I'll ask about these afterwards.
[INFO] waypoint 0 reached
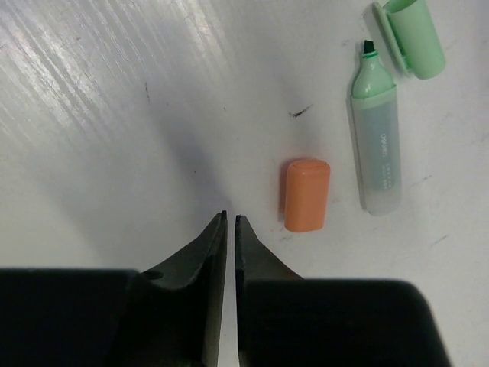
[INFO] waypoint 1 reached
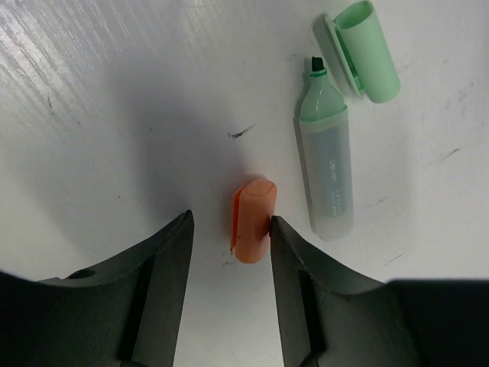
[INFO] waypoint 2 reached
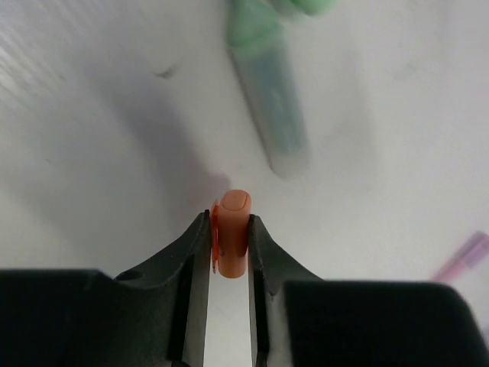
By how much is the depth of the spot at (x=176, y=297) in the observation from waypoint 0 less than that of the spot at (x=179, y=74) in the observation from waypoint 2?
83 millimeters
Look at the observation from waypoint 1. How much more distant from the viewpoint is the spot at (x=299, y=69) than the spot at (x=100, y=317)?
79 millimeters
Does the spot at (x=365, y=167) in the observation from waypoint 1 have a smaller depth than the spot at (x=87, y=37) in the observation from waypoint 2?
No
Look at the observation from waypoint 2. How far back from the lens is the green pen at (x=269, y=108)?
144 millimeters
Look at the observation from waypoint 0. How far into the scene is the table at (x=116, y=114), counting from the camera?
136 millimeters
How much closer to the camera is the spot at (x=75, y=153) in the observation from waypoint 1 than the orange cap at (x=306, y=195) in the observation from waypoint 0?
38 millimeters
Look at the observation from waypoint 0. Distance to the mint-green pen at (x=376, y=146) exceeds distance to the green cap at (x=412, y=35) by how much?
29 millimeters
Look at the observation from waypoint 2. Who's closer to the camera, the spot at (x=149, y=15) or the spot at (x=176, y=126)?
The spot at (x=149, y=15)
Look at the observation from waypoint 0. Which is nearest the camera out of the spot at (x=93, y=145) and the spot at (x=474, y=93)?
The spot at (x=93, y=145)
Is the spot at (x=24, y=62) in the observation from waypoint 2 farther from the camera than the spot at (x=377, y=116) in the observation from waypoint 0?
No
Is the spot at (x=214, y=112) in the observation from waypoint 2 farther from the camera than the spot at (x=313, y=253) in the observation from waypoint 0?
No
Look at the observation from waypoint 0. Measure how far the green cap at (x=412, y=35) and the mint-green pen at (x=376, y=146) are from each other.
56 millimeters
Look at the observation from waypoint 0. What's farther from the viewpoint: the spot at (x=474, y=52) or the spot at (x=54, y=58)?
The spot at (x=474, y=52)
